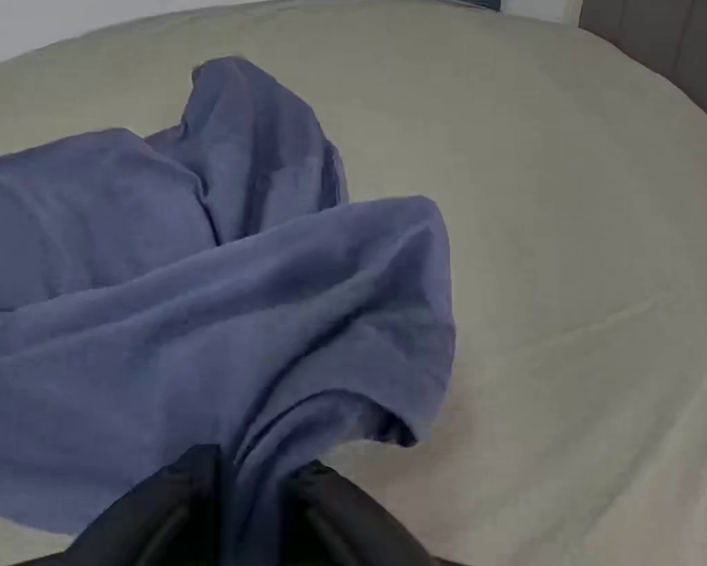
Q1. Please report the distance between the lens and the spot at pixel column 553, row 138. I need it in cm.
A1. around 34.7 centimeters

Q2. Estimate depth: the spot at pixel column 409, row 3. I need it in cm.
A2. around 64.5 centimeters

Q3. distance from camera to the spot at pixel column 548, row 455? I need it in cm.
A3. around 17.9 centimeters

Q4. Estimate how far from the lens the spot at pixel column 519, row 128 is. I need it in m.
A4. around 0.351 meters

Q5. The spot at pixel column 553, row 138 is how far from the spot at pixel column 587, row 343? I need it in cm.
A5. around 22.4 centimeters

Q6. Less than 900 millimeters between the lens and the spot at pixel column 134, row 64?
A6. yes

